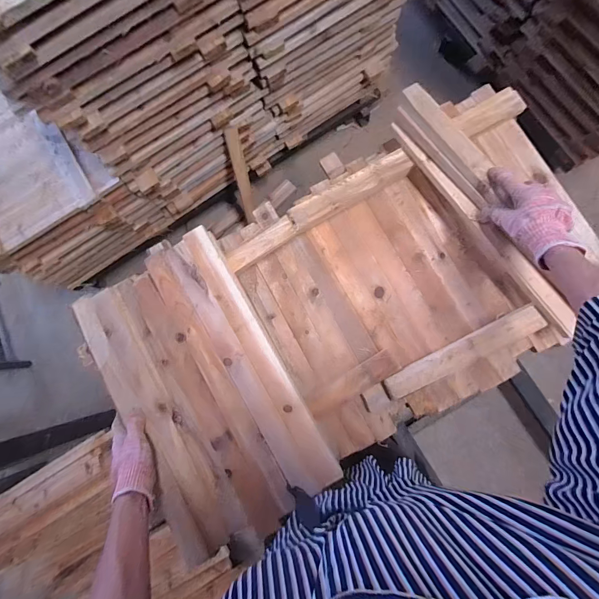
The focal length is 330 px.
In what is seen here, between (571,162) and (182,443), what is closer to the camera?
(182,443)

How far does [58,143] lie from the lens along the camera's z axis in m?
1.046

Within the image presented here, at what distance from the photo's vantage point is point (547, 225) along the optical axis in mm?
465

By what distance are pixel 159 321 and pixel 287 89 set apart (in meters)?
0.864

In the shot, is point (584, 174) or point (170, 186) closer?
point (170, 186)

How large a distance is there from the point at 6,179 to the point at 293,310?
1072 millimetres

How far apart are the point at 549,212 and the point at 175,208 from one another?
1138 millimetres

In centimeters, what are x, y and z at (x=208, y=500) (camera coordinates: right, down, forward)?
(-15.3, 33.9, 55.4)

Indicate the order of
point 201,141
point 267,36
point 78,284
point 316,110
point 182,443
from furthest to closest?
point 78,284, point 316,110, point 201,141, point 267,36, point 182,443

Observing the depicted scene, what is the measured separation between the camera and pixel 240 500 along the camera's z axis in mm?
552

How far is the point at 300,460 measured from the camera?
54.2 cm

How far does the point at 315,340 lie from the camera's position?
2.092 ft

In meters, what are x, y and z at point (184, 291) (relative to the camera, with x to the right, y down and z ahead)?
(-0.209, -0.014, 0.597)

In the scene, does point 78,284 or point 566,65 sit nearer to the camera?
point 566,65

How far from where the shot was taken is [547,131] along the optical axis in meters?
1.234

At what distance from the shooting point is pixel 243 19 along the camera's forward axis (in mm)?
771

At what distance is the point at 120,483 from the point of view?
49.4 centimetres

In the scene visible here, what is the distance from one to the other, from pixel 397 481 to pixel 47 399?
1.615 metres

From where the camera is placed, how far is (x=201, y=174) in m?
1.158

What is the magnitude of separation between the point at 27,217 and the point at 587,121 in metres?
1.813

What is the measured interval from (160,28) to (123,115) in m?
0.229

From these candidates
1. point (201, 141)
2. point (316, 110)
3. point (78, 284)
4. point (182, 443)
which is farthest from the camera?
point (78, 284)

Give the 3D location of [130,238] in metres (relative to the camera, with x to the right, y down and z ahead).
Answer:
(-0.638, -0.230, 1.240)
